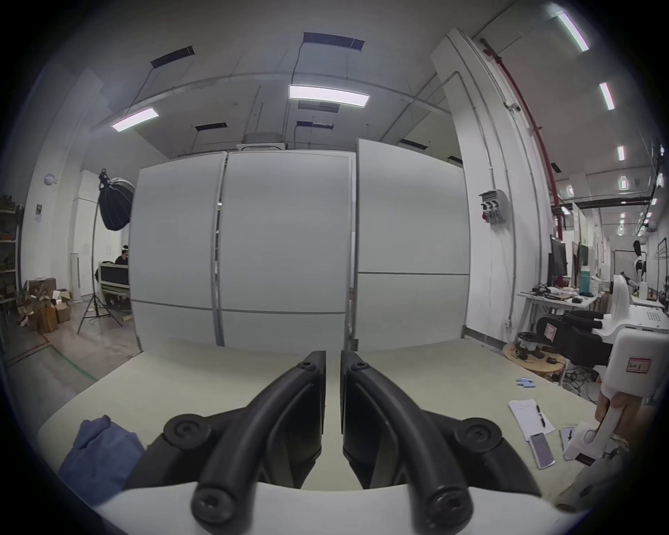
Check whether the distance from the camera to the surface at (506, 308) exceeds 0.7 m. Yes
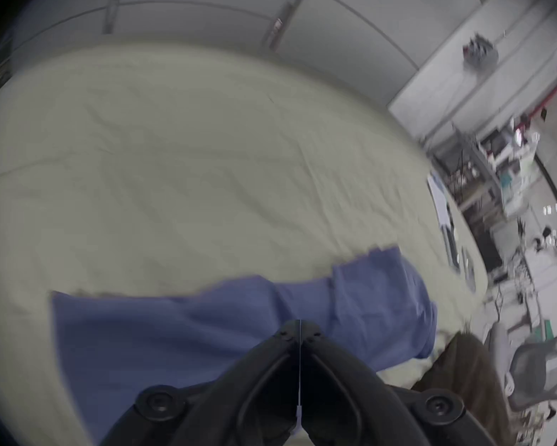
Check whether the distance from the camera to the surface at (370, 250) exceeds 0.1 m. Yes
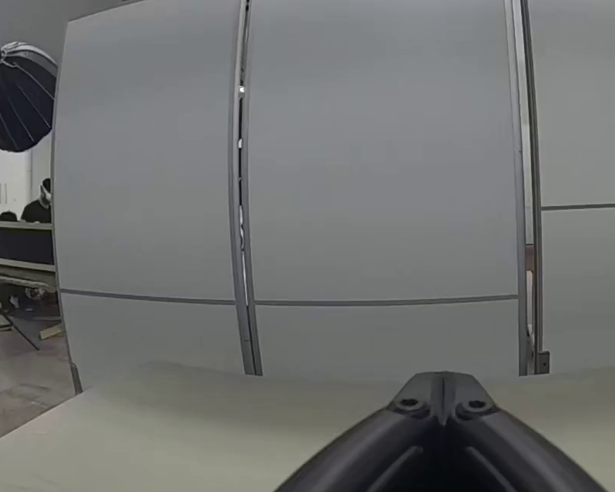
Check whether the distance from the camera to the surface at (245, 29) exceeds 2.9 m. No
